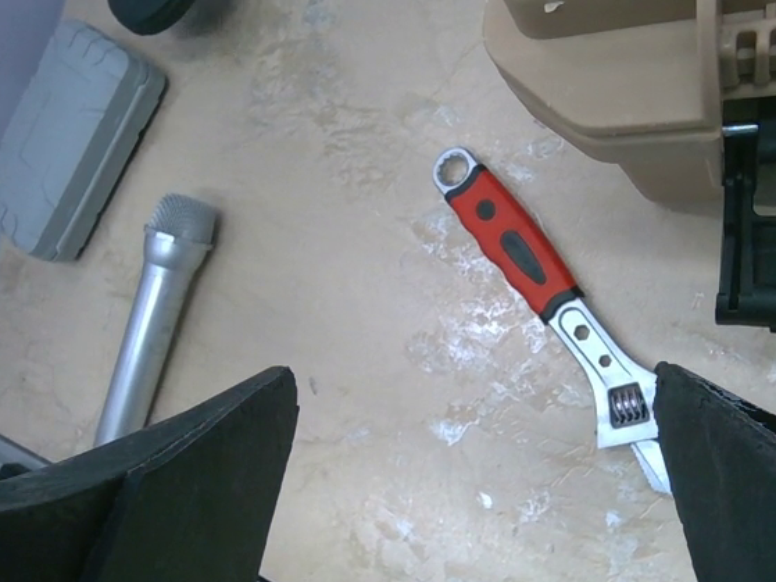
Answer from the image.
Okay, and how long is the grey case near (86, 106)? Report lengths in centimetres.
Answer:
close to 19.5 cm
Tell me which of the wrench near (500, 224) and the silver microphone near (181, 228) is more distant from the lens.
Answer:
The silver microphone is the farther one.
